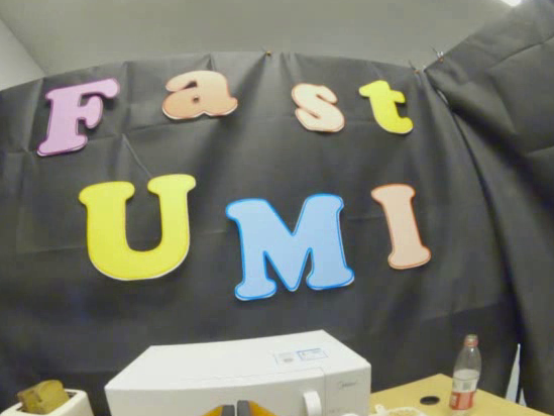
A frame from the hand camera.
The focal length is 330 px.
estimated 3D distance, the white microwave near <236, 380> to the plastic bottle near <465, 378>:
0.519 m
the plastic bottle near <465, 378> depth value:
0.535 m
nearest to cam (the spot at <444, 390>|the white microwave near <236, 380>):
The white microwave near <236, 380>
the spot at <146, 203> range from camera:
0.903 m
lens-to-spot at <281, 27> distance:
2.223 m
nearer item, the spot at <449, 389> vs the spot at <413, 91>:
The spot at <449, 389>
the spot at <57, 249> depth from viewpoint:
0.761 m
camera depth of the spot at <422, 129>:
1.250 m
